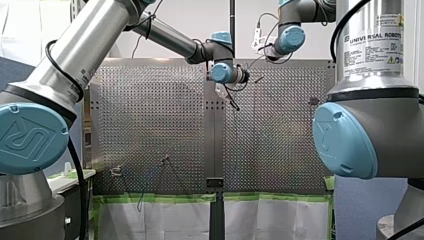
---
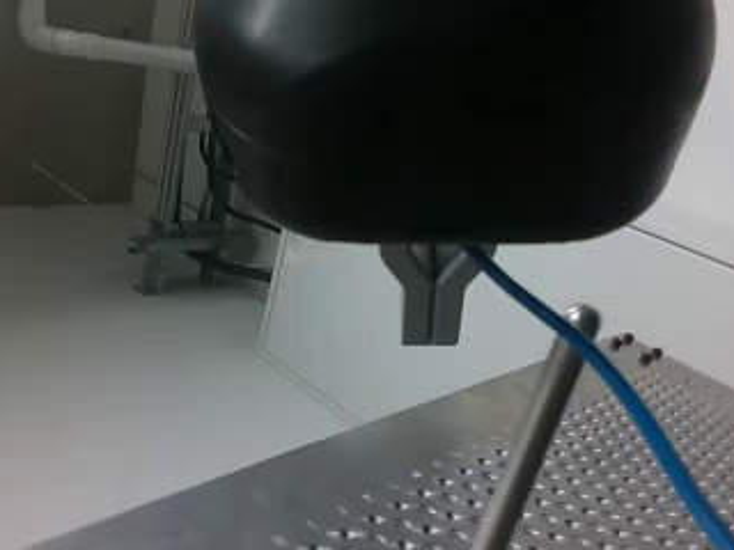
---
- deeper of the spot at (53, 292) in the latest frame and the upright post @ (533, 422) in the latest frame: the spot at (53, 292) in the latest frame
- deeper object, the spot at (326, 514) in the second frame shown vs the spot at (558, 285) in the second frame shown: the spot at (558, 285) in the second frame shown
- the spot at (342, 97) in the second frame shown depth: 8 cm
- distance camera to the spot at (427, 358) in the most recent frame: 146 cm
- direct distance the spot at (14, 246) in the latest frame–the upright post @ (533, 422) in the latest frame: 215 cm
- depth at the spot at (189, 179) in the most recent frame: 207 cm
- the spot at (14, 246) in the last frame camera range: 208 cm
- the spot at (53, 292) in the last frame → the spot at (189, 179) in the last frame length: 49 cm
